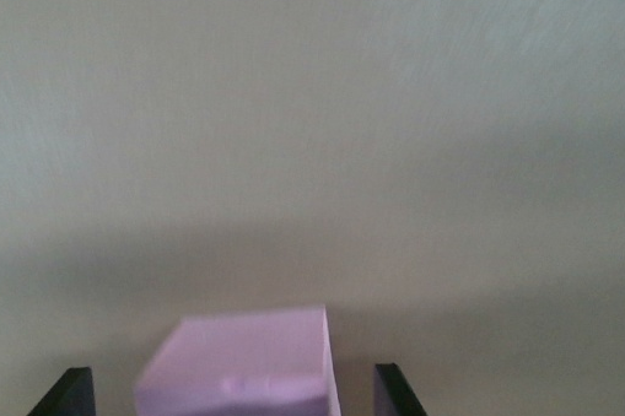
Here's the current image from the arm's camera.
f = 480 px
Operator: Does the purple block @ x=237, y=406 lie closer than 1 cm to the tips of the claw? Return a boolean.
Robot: false
